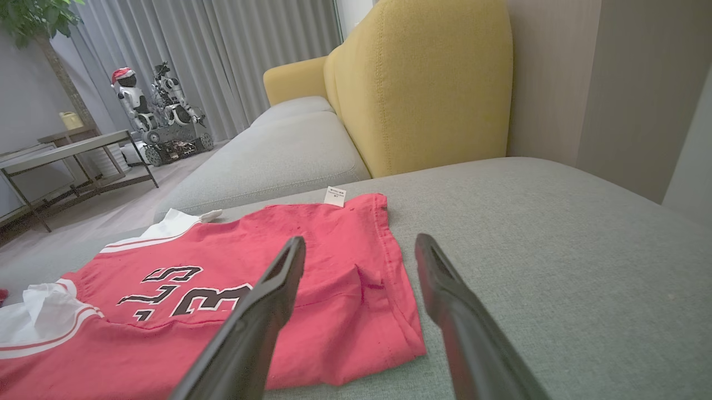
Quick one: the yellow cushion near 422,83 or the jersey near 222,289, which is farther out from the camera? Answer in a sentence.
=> It's the yellow cushion.
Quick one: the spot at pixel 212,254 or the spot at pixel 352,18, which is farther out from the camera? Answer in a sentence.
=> It's the spot at pixel 352,18.
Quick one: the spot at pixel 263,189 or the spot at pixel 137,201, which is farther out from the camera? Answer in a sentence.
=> It's the spot at pixel 137,201.
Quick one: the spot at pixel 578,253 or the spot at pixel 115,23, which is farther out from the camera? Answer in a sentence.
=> It's the spot at pixel 115,23.
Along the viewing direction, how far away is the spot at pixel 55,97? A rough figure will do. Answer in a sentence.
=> The spot at pixel 55,97 sits about 251 cm away.
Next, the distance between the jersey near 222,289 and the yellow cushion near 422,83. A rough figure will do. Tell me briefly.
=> approx 50 cm
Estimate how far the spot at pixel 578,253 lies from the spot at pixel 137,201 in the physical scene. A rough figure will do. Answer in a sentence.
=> It's about 242 cm.
